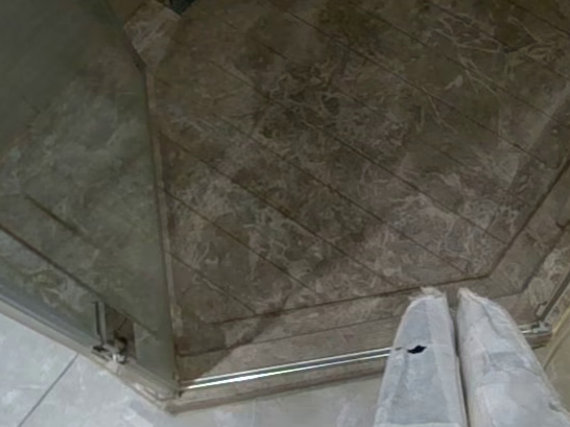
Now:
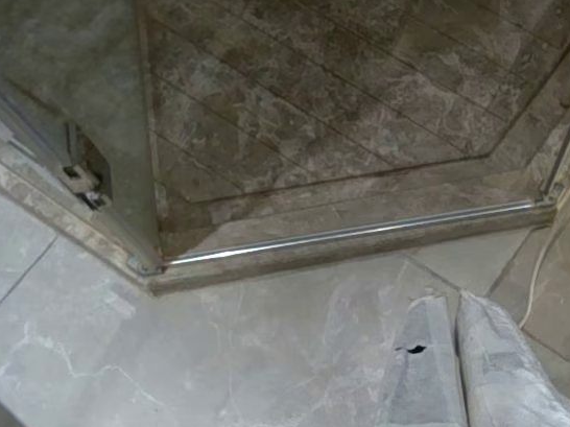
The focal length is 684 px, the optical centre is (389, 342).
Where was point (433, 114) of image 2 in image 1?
[435, 235]
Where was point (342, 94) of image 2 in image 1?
[348, 215]
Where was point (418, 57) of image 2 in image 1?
[420, 178]
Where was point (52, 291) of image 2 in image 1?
[74, 409]
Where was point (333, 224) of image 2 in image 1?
[340, 346]
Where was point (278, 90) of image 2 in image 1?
[286, 210]
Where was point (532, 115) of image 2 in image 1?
[530, 235]
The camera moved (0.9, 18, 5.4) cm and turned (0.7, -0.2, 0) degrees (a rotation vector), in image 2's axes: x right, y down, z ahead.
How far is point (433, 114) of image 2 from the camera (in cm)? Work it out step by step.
Match in image 1: (435, 235)
Lens distortion: small
Corrected for the turn = (435, 235) rotated by (-0.7, 0.2, 0) degrees = (437, 244)
Shift in y = 244 − 114 = 130 px
Pixels from centre = 244 − 342 = -98 px
Depth = (focal length × move down − pixels from centre × move ahead) / shift = (684 × 18 − (-98) × 5.4) / 130 = (12312 − (-529.2)) / 130 = 12841.2 / 130 = 98.8 cm
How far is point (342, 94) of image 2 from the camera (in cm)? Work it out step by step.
Match in image 1: (348, 215)
Lens distortion: small
Corrected for the turn = (348, 215) rotated by (-0.7, 0.2, 0) degrees = (350, 224)
Shift in y = 224 − 94 = 130 px
Pixels from centre = 224 − 342 = -118 px
Depth = (focal length × move down − pixels from centre × move ahead) / shift = (684 × 18 − (-118) × 5.4) / 130 = (12312 − (-637.2)) / 130 = 12949.2 / 130 = 99.6 cm
